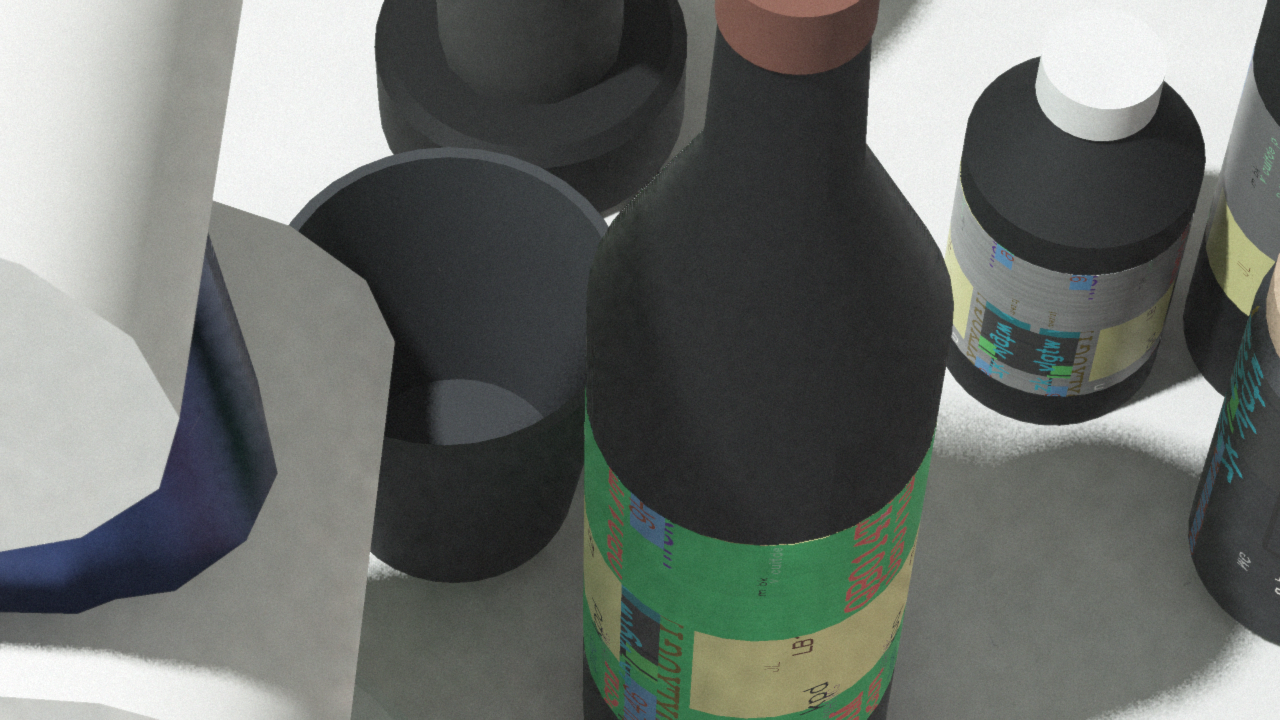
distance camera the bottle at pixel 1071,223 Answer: About 34.1 inches.
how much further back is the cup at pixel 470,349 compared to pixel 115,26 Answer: I'd say 15.2 inches.
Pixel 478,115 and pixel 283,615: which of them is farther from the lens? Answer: I'd go with pixel 478,115.
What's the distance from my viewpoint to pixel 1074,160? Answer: Estimated at 33.9 inches.
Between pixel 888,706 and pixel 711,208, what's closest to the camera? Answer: Pixel 711,208 is nearer.
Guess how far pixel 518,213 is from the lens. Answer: Maybe 34.9 inches.
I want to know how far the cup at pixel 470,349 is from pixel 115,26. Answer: 15.4 inches or so.
